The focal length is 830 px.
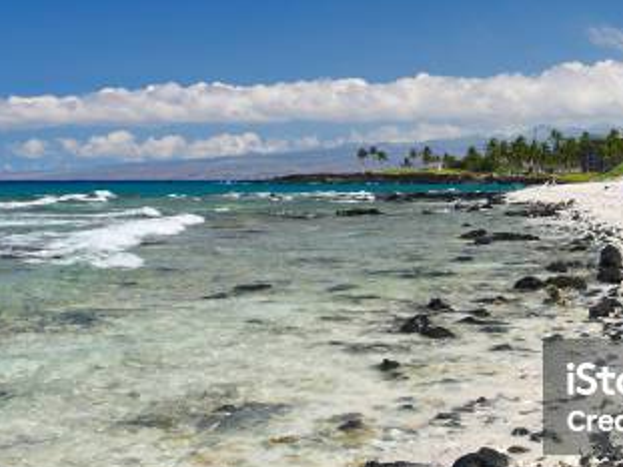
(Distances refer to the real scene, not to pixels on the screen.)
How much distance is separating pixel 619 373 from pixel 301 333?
6.53 metres

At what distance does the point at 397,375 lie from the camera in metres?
12.6

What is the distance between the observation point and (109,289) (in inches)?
916

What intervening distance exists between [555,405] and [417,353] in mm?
3781

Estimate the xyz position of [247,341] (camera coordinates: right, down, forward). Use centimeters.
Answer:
(-117, 203, 1578)

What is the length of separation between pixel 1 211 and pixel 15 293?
6003cm

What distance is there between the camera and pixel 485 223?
159 ft

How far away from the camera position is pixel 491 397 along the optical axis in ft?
36.6

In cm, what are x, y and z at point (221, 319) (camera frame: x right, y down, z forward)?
(-189, 186, 1820)

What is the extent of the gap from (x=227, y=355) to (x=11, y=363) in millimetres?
3544

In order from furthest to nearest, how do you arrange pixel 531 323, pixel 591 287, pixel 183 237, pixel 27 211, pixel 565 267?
1. pixel 27 211
2. pixel 183 237
3. pixel 565 267
4. pixel 591 287
5. pixel 531 323

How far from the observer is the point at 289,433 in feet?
33.7

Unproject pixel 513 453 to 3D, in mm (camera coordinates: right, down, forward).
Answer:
(2218, 2433, 8861)

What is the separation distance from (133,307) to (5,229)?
33789mm

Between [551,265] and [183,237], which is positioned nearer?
[551,265]

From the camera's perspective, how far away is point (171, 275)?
26.3 m

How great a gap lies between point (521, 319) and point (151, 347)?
7.21m

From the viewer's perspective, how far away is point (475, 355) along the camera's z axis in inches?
537

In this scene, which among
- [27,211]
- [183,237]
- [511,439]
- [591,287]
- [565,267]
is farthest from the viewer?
[27,211]

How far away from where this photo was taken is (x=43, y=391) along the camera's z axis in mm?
12855

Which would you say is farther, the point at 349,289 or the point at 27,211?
the point at 27,211

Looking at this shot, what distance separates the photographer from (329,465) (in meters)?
9.15

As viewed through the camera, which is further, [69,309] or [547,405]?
[69,309]
